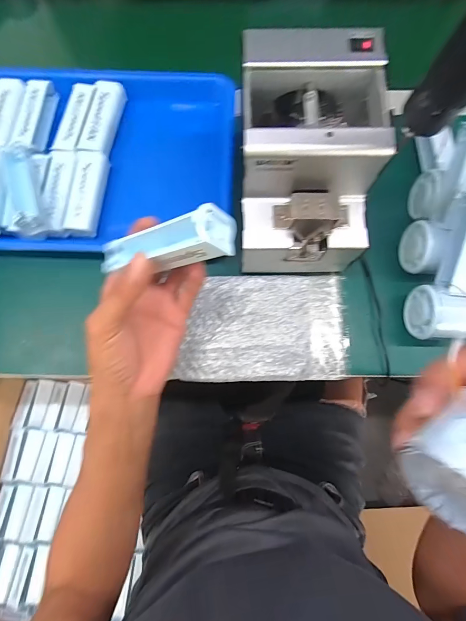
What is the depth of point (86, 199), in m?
0.380
